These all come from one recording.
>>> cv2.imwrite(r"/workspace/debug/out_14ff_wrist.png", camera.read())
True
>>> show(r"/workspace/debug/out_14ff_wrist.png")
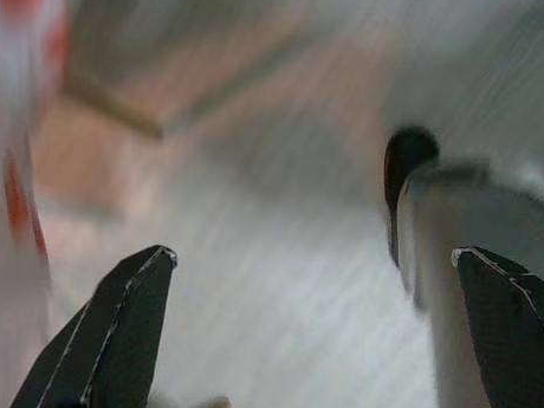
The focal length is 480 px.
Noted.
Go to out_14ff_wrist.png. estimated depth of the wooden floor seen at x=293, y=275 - 640 millimeters
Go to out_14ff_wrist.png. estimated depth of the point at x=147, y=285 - 94 millimeters
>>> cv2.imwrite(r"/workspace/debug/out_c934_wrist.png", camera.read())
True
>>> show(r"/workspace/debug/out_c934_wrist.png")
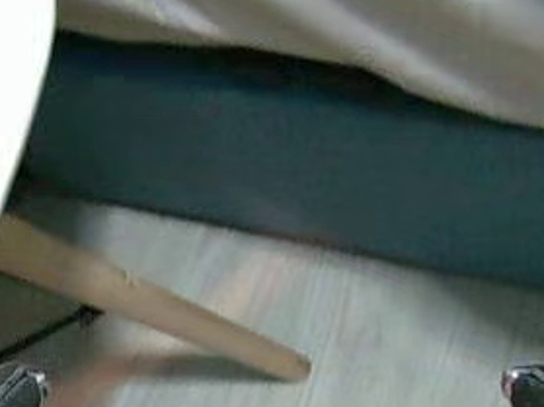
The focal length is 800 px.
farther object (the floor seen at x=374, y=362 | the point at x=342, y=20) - the floor seen at x=374, y=362
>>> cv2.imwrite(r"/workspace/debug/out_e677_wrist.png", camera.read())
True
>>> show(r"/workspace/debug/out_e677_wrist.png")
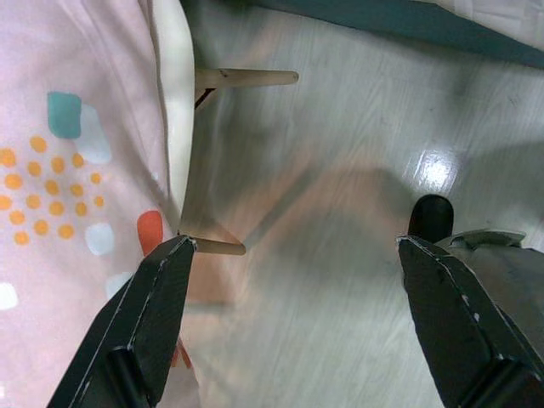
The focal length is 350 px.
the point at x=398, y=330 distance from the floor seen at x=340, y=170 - 297 millimeters
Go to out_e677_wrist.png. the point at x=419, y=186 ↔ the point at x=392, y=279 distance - 165 millimeters
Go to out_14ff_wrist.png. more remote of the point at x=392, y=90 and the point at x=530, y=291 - the point at x=392, y=90
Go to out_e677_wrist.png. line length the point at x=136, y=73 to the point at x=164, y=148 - 50 millimeters
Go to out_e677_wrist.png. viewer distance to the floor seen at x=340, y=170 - 614 millimeters
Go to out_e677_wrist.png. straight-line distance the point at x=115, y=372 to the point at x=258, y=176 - 601 millimeters
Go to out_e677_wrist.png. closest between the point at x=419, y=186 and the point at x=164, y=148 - the point at x=164, y=148
